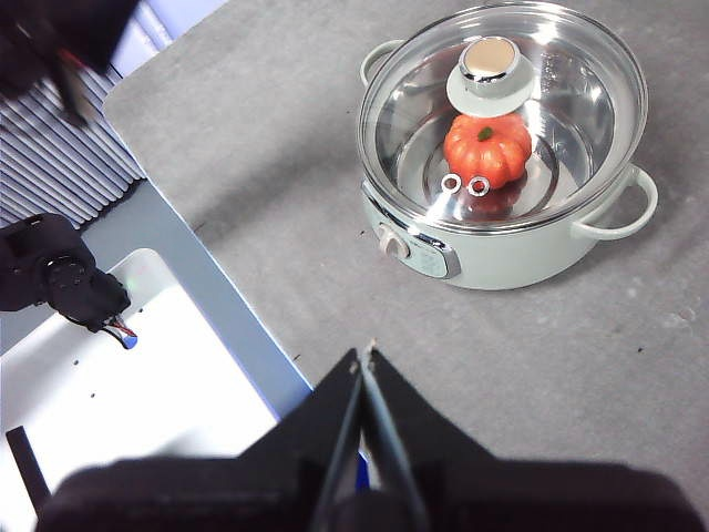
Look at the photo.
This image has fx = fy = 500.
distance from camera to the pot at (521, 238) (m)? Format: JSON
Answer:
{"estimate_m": 0.393}
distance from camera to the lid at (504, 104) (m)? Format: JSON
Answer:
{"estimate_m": 0.396}
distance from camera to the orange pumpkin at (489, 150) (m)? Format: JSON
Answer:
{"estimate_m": 0.454}
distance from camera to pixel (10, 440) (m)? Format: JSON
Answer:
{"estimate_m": 0.543}
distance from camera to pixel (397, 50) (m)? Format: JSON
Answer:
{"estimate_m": 0.484}
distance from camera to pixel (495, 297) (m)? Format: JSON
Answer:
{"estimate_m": 0.503}
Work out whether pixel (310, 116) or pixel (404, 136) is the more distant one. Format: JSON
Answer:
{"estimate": "pixel (310, 116)"}
